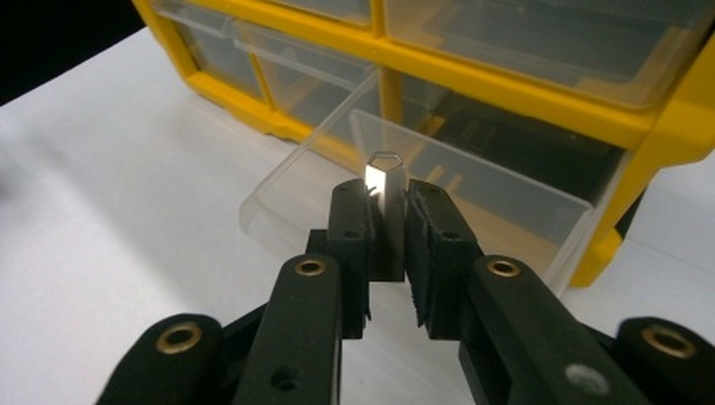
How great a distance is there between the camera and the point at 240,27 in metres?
0.238

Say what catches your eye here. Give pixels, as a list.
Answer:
- clear drawer (439,178)

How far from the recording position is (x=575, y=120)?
0.138 meters

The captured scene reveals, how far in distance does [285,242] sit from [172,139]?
10.04 inches

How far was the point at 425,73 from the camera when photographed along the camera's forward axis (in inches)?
6.69

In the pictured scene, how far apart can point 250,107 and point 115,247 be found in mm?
153

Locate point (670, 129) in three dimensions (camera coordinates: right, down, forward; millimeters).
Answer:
(99, -24, 115)

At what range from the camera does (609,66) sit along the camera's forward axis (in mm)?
124

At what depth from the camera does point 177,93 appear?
0.384 meters

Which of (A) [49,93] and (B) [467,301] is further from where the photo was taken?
(A) [49,93]

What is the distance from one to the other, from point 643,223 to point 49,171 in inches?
18.86

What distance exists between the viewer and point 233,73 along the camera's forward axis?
1.024 feet

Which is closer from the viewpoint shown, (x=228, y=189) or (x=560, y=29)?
(x=560, y=29)

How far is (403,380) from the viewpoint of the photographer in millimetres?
196

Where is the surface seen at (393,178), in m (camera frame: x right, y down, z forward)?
(0.011, -0.007, 0.103)

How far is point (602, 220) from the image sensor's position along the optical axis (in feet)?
0.517

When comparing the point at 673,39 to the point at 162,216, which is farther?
the point at 162,216

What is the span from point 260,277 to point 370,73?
5.79 inches
